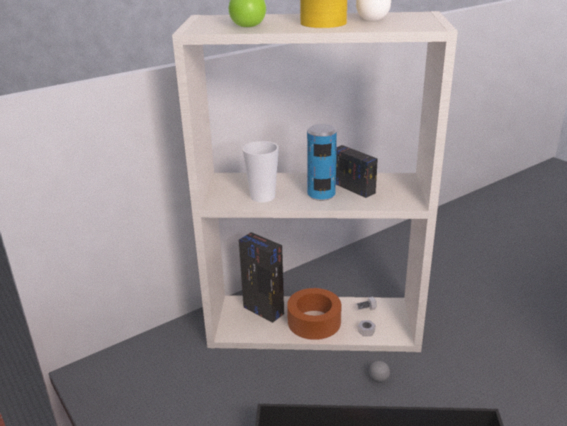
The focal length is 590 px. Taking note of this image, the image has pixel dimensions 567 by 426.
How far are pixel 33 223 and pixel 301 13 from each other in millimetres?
590

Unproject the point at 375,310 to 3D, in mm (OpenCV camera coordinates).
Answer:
(205, 216, 1311)

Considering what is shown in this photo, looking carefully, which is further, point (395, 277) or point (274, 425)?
point (395, 277)

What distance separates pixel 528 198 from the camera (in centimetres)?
178.6

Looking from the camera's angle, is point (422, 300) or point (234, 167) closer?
point (422, 300)

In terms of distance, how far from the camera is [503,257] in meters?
1.510

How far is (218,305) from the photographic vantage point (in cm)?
128.5

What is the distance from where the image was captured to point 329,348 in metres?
1.223

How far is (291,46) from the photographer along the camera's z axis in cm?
123.0

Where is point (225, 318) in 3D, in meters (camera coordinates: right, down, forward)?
(-0.128, 0.231, 1.300)

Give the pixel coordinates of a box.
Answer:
(261,276)

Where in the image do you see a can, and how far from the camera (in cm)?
[321, 161], 105.8 cm

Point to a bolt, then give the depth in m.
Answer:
[367, 304], 1.303 m

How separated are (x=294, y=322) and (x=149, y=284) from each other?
0.316m

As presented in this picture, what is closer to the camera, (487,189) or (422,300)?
(422,300)

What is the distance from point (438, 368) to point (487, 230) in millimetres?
583

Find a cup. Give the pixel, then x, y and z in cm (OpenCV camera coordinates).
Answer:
(261, 169), at (-3.9, -7.8, 106.2)

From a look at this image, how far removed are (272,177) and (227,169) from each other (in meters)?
0.201

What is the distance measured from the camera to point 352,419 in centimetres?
100.5

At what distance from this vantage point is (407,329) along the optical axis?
1.252 m

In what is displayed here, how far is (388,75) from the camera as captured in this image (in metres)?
1.427
